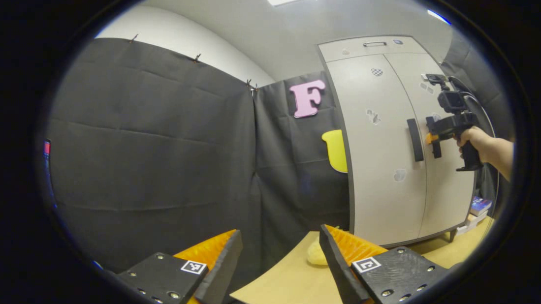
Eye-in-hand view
### For this image, determine the depth of pixel column 299, row 87. Measure in m.
I'd estimate 1.274 m.

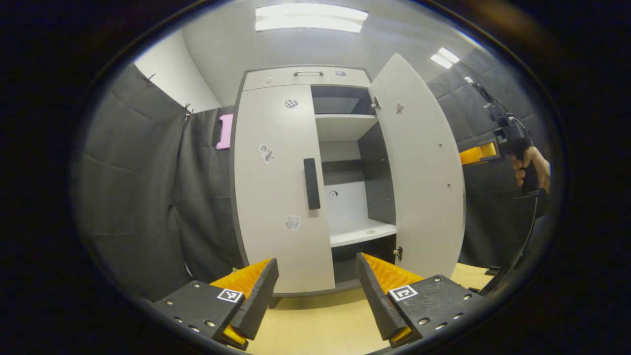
### For this image, determine the depth of the black upright handle at column 311, row 183. Measure in m.
I'd estimate 0.412 m.

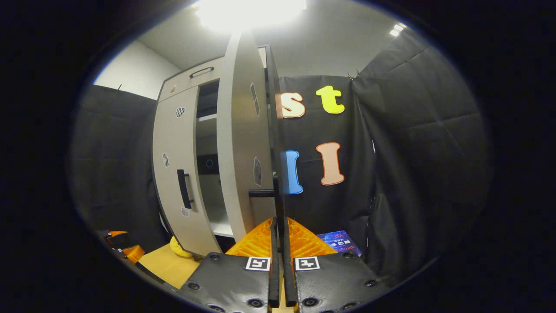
### For this image, determine the depth of the blue book at column 341, row 241. Measure in m.
I'd estimate 0.550 m.

